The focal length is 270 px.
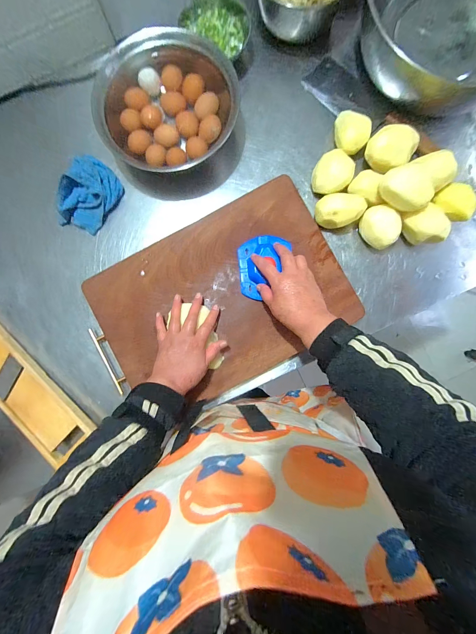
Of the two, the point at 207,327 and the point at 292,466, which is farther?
the point at 207,327

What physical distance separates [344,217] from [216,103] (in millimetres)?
343

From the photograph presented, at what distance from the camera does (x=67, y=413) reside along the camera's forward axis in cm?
52.9

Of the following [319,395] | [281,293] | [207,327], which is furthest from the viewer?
[319,395]

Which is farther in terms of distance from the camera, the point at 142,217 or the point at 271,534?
the point at 142,217

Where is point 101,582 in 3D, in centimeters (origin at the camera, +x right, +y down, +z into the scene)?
(-9.0, 17.5, 17.5)

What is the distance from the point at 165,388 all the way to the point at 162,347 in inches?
3.43

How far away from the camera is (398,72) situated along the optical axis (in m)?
0.521

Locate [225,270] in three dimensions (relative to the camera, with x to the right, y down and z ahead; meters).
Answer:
(-0.027, -0.094, 0.542)

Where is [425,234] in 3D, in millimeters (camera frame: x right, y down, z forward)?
(348, -155, 513)

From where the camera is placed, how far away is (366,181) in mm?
522

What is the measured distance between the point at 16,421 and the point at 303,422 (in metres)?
0.554

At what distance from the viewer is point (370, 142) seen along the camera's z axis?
1.762 ft

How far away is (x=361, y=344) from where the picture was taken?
36.3 centimetres

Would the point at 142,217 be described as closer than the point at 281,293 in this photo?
No

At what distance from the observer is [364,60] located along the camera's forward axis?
1.821 ft

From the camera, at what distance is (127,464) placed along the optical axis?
1.100 ft

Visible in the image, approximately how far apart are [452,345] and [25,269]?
1.731 metres

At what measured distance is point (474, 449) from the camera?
0.260 metres

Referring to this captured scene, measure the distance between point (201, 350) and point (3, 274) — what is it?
1.621 ft

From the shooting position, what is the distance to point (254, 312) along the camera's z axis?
0.533 metres

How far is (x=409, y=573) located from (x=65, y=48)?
934 millimetres

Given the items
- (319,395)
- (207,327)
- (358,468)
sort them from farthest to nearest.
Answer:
1. (319,395)
2. (207,327)
3. (358,468)
